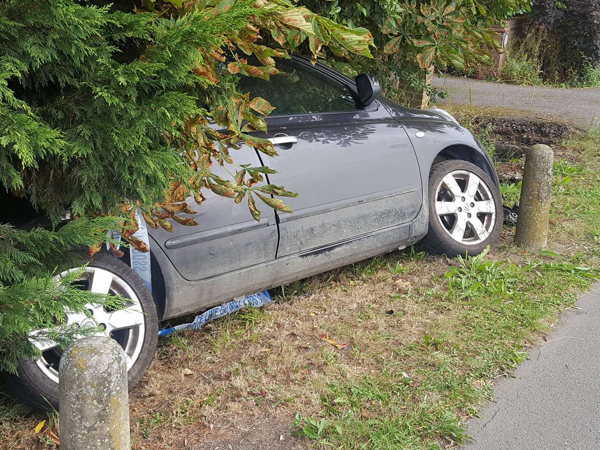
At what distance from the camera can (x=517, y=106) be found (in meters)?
11.7

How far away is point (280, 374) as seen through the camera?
11.8 ft

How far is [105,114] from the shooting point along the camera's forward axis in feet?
7.68

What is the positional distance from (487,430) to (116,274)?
188 cm

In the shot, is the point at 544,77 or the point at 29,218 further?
the point at 544,77

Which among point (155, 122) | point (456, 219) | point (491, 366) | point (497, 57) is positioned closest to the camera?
point (155, 122)

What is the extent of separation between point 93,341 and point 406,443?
149 cm

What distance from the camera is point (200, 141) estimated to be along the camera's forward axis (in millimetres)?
2816

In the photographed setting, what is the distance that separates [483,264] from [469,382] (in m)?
1.53

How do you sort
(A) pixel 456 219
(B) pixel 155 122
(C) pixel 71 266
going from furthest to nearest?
(A) pixel 456 219 → (C) pixel 71 266 → (B) pixel 155 122

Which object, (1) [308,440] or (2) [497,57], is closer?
(1) [308,440]

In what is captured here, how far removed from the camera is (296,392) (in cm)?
342

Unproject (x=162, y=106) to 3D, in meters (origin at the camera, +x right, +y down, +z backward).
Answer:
(-0.47, -0.41, -2.33)

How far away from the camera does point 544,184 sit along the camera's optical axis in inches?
211

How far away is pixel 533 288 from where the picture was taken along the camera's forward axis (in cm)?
474

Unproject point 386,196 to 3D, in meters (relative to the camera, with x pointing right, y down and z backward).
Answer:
(0.57, -0.19, -4.56)

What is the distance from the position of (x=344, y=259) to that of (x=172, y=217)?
167 cm

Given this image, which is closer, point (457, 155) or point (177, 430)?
point (177, 430)

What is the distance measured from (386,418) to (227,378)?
2.83 ft

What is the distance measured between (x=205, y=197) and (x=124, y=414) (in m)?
1.37

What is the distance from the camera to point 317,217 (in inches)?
163

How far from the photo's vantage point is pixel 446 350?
3.87 metres

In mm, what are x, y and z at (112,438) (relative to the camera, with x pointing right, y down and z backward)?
(-638, 723, -2319)
